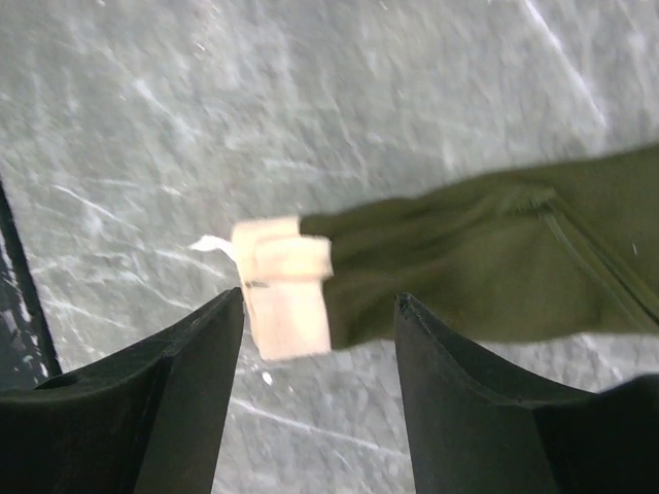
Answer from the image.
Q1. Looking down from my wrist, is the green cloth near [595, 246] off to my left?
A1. No.

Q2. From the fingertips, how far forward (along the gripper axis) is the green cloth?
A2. 4.8cm.

